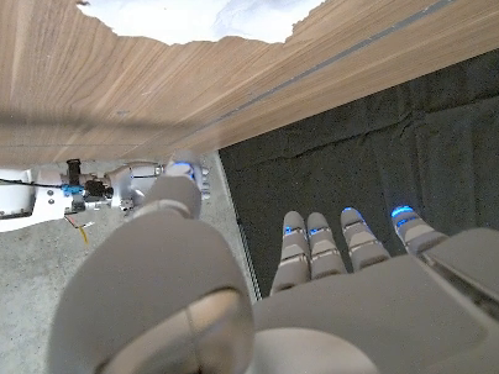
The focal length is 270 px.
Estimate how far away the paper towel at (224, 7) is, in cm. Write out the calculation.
Physical size ≈ 20.8 cm
Edge pixels: (79, 7), (313, 7)
Size in pixels = 313 - 79 = 234 px
Distance from the camera = focal length × physical size / size in pixels = 270 × 20.8 / 234 = 24.0 cm
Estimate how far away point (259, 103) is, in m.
0.559
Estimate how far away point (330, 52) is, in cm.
38.5
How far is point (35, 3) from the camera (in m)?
0.216
